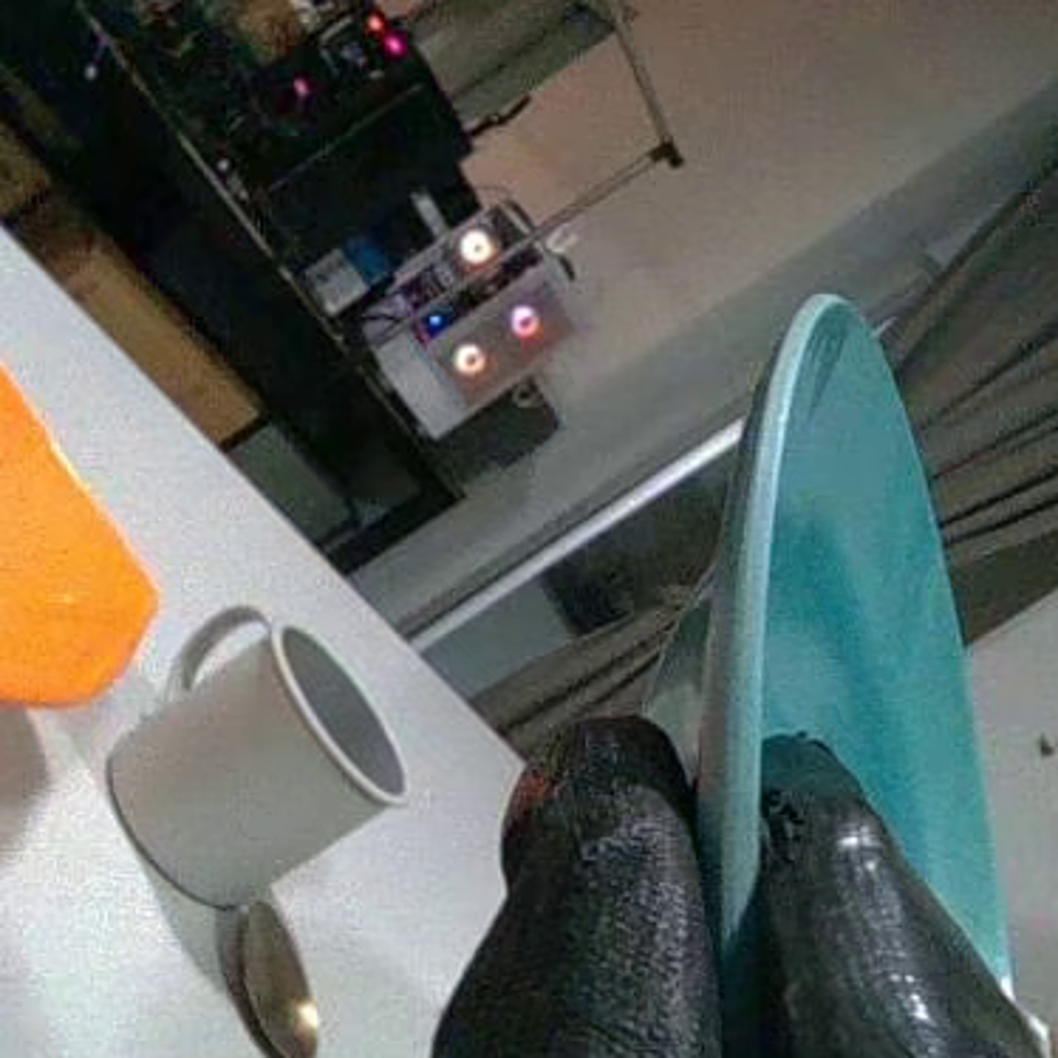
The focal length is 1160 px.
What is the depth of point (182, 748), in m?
0.394
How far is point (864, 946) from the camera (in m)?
0.065
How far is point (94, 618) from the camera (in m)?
0.355
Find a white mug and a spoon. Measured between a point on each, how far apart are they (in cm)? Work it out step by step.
White mug: pixel (264, 762), depth ≈ 38.7 cm
Spoon: pixel (270, 988), depth ≈ 40.2 cm
Gap across the image ≈ 8.0 cm
Depth gap = 40.2 − 38.7 = 1.5 cm
Straight-line distance = √(gap across the image² + depth gap²) = √(8.0² + 1.5²) = 8.1 cm
